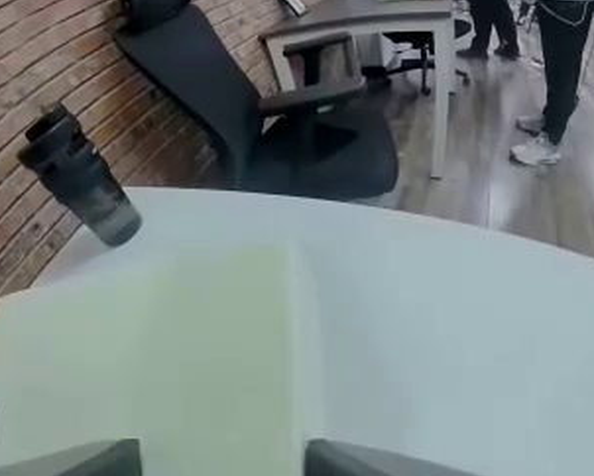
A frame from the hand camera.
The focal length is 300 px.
deeper object, pixel 327,113 vs pixel 0,256 ... Pixel 327,113.
deeper object, pixel 44,256 vs pixel 415,117 ... Pixel 415,117.
deeper object, pixel 282,423 vs pixel 368,223 ... Pixel 368,223.
depth at pixel 199,351 ... 10.6 cm.
Euclidean distance pixel 282,423 to pixel 415,117 ... 221.1 cm.
line length pixel 327,113 to pixel 199,351 ... 124.0 cm.
